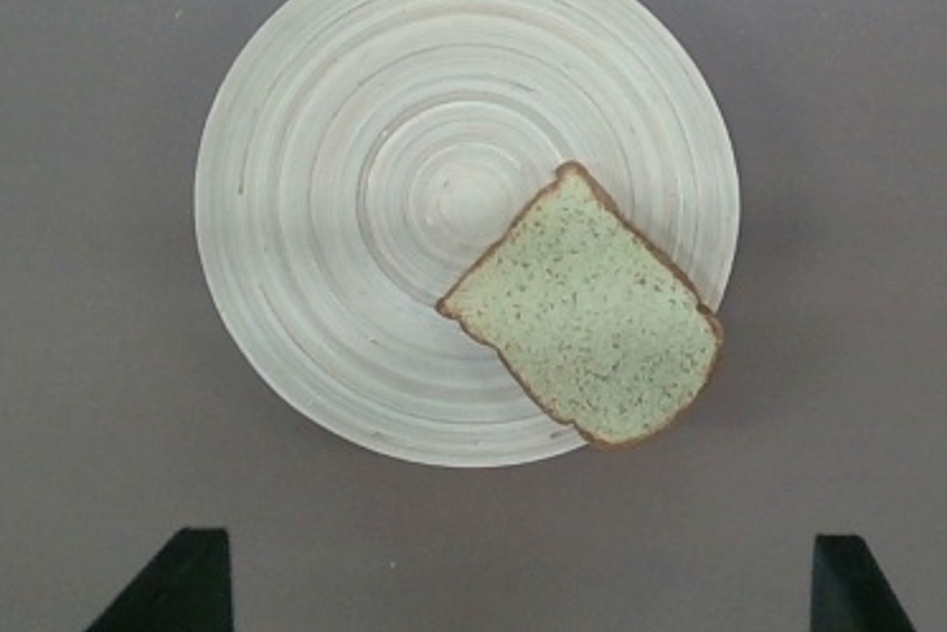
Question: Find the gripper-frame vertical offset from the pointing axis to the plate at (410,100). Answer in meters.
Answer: For the arm to point straight at the plate at (410,100), its up/down shift in the end effector's frame is 0.073 meters up.

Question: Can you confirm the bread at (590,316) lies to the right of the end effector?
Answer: Yes.

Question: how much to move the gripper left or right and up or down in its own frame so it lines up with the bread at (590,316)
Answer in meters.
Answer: Move the gripper 0.010 meters to the right and 0.047 meters down.

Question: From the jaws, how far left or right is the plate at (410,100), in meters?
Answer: Around 0.092 meters to the left.

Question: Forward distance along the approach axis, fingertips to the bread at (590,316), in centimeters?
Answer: Estimated 38.3 centimeters.

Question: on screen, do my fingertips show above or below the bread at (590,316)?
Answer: In the camera image, the fingertips are below the bread at (590,316).

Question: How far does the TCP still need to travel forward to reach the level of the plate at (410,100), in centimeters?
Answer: 40.0 centimeters ahead.

